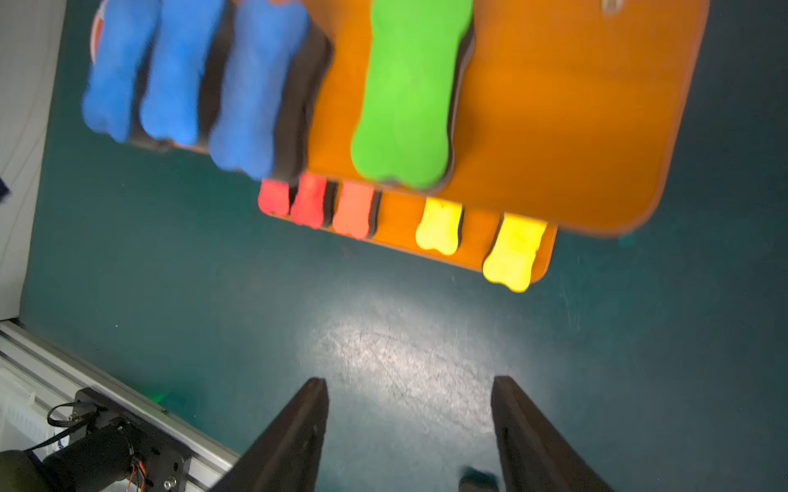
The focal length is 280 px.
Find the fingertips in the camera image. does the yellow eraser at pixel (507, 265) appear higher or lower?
higher
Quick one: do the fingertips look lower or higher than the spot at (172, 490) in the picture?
higher
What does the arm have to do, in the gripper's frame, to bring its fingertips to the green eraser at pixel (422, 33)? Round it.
0 centimetres to the right / 11 centimetres up / 6 centimetres forward
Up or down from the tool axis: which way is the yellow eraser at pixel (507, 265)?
down
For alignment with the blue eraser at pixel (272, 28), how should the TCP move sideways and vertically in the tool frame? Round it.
6 centimetres to the left / 11 centimetres up
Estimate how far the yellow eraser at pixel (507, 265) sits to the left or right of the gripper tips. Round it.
8 centimetres to the right
